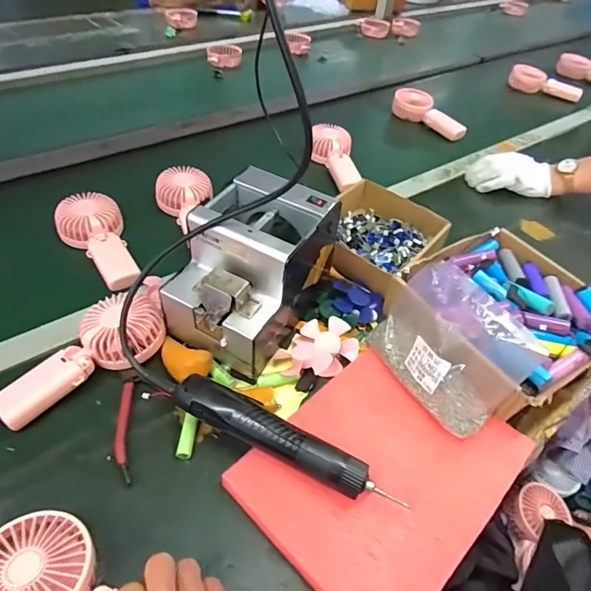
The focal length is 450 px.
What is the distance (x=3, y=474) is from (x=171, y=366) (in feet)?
0.589

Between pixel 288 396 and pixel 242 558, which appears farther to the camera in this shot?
pixel 288 396

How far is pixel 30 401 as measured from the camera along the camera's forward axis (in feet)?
1.450

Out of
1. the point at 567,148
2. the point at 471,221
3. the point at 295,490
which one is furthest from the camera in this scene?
the point at 567,148

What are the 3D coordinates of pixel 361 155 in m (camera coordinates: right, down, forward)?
(0.142, -0.303, 0.963)

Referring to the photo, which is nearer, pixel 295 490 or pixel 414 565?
pixel 414 565

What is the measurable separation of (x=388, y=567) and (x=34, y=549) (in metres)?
0.279

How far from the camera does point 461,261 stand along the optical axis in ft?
1.925

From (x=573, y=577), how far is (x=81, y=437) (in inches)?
23.42

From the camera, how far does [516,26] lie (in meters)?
1.845

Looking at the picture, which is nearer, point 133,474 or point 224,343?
point 133,474

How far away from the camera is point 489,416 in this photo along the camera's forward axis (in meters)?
0.467

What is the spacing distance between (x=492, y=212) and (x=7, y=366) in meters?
0.736

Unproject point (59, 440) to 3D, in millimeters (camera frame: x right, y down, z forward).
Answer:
(-233, 143, 442)

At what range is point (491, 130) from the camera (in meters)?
1.077

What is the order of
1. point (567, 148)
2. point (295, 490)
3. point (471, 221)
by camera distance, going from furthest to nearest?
point (567, 148) > point (471, 221) > point (295, 490)

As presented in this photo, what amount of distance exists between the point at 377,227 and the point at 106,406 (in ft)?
1.427

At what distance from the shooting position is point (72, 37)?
1.156 meters

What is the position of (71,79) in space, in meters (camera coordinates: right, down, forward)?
(-0.513, -0.496, 1.024)

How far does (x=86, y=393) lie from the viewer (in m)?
0.471

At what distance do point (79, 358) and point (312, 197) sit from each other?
0.303m

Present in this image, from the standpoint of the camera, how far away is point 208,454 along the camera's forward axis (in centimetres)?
44.4

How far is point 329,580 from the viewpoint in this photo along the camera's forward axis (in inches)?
14.78
